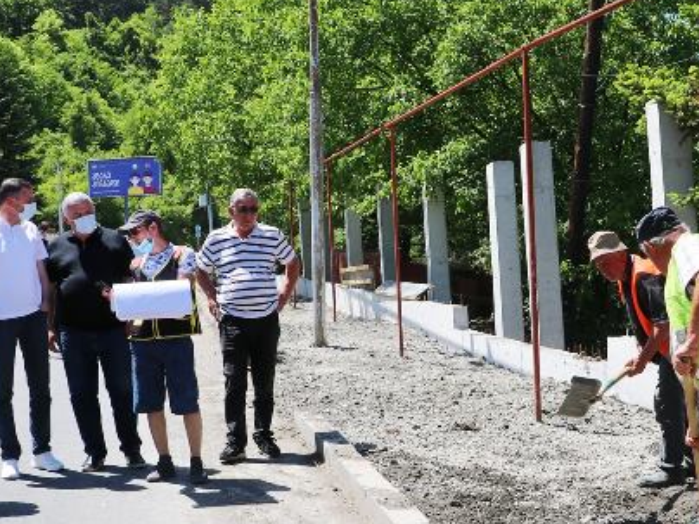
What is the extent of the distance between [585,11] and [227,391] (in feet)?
70.3

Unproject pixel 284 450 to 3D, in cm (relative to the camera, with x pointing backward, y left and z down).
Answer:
(-990, 50, 145)

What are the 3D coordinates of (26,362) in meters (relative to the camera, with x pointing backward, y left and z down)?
(-8.62, 2.13, 0.66)

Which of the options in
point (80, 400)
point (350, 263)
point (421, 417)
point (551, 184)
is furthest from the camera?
point (350, 263)

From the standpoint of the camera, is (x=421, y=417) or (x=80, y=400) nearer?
(x=80, y=400)

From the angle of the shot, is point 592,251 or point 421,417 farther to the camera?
point 421,417

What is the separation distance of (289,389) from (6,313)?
5.75m

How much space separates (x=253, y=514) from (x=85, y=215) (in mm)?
2457

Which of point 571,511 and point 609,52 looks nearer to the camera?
point 571,511

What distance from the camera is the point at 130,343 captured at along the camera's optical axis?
8647mm

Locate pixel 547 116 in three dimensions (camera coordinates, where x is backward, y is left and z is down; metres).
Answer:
(-30.83, -4.77, -3.51)

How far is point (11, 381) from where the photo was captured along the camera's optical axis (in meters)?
8.59

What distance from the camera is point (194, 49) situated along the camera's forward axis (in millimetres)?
59188

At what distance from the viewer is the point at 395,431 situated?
10.5m

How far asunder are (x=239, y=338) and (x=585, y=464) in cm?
256

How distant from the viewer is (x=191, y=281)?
8.73 meters

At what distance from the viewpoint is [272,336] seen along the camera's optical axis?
9.17 m

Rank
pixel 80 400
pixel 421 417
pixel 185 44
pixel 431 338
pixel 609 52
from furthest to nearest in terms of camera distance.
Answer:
1. pixel 185 44
2. pixel 609 52
3. pixel 431 338
4. pixel 421 417
5. pixel 80 400

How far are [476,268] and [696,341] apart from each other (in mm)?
30059

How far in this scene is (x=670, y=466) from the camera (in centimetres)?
772

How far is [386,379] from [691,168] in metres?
4.29

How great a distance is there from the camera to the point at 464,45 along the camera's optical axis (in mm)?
28844

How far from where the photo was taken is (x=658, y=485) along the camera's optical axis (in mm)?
7679
